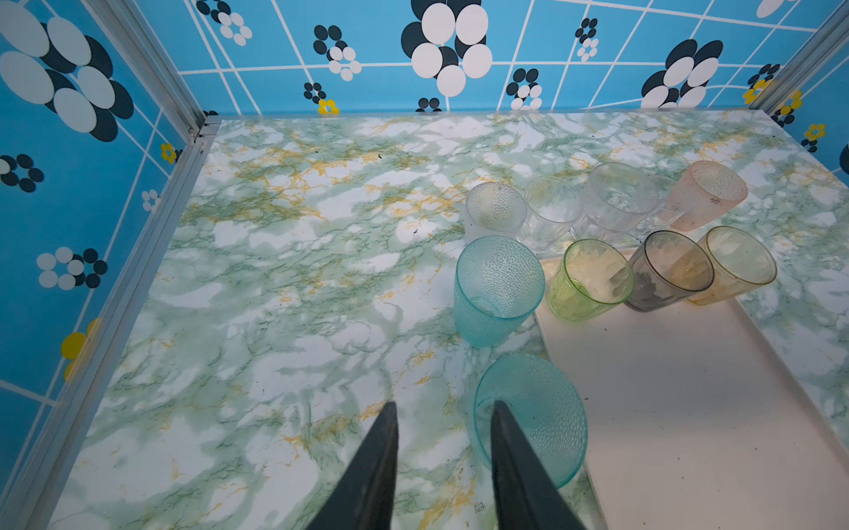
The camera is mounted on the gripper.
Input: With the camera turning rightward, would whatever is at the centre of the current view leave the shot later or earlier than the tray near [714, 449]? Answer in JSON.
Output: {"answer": "earlier"}
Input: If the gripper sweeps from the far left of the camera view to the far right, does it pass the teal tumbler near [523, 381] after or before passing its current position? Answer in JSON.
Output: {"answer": "after"}
